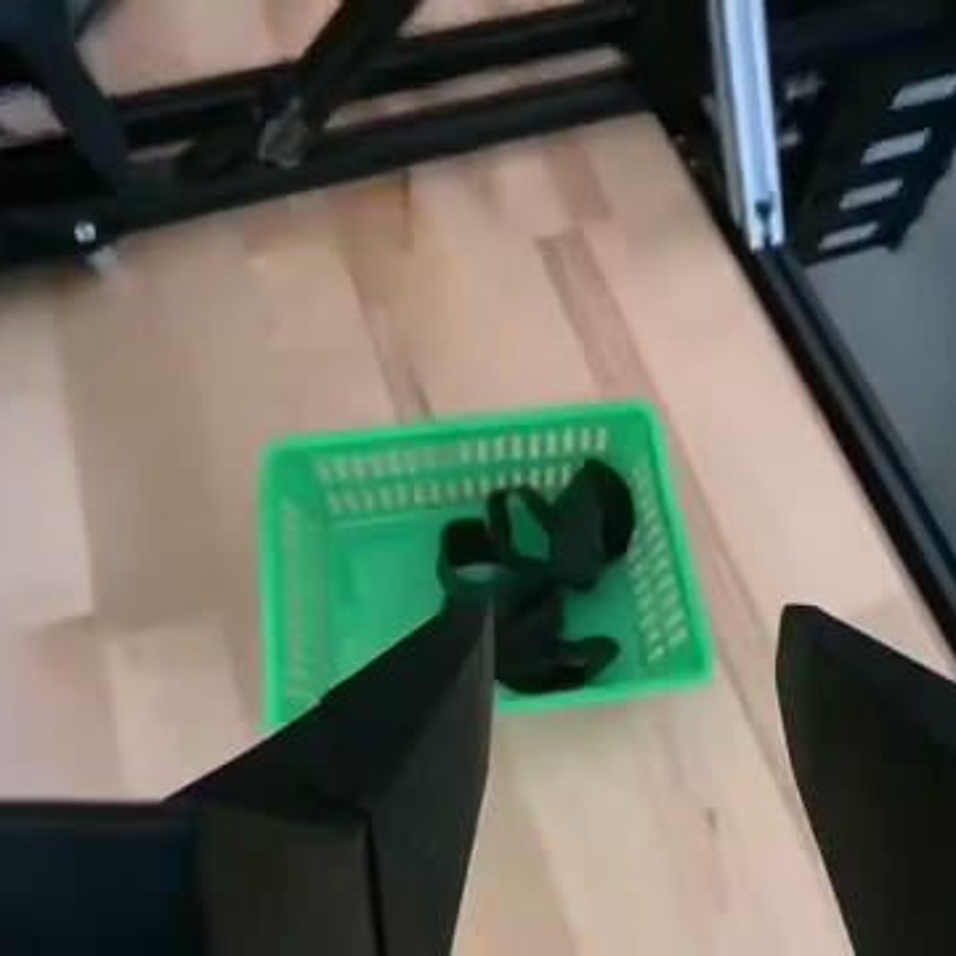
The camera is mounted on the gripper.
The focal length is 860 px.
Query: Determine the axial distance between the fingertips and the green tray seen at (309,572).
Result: around 24.6cm
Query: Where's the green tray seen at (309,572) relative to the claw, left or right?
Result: left
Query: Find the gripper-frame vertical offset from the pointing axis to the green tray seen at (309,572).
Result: down: 10.7cm
